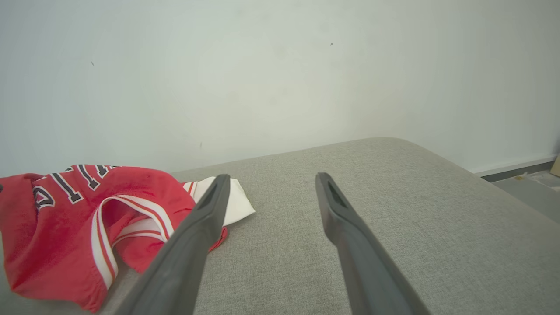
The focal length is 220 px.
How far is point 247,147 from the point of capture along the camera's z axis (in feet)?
1.975

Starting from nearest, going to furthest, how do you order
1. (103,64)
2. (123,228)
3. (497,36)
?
1. (123,228)
2. (103,64)
3. (497,36)

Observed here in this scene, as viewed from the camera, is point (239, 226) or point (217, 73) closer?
point (239, 226)

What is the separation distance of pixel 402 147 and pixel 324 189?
40.7cm

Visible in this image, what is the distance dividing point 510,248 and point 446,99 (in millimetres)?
547

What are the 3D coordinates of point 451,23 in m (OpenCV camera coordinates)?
(0.423, -0.377, 0.506)

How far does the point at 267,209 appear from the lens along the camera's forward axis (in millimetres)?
285

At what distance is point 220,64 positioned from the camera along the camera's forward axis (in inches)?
19.85

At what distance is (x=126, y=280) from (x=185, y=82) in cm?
45.5

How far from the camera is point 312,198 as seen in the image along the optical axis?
0.295 meters

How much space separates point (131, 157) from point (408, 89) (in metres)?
0.784

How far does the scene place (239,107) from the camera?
1.810 ft

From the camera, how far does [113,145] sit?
55.6cm

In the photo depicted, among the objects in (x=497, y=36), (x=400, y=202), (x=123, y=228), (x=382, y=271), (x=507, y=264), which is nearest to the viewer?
(x=382, y=271)

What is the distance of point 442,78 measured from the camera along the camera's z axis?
0.564 metres

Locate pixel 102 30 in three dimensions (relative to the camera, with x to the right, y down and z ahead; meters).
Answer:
(-0.401, -0.322, 0.448)

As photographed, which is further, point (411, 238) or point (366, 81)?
point (366, 81)

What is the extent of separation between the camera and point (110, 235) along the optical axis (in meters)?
0.224

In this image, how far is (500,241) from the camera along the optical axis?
20.4 centimetres

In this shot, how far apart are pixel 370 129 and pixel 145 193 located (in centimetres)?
57.7

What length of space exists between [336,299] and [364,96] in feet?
1.749

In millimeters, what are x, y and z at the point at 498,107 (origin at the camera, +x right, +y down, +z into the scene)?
(658, -204, 617)

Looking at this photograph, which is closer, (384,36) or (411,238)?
(411,238)
